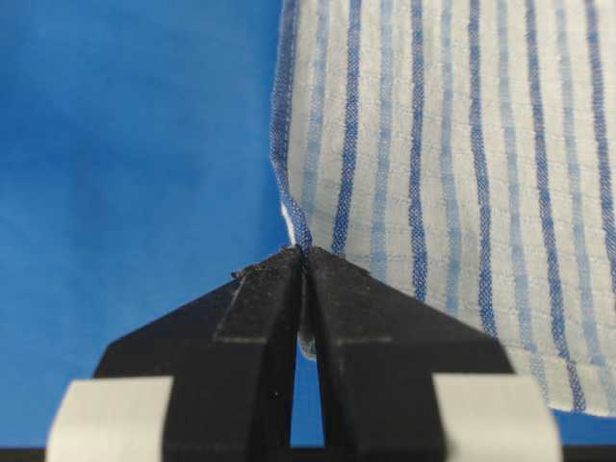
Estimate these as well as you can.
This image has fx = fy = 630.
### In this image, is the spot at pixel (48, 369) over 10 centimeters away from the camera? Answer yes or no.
yes

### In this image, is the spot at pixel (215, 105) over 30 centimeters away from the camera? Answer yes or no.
no

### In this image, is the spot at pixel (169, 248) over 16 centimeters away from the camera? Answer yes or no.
yes

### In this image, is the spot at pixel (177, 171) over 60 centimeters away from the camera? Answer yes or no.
no

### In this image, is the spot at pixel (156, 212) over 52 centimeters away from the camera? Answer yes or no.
no

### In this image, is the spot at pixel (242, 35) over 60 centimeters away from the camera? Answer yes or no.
no

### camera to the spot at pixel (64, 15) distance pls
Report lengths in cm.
about 27.1 centimeters

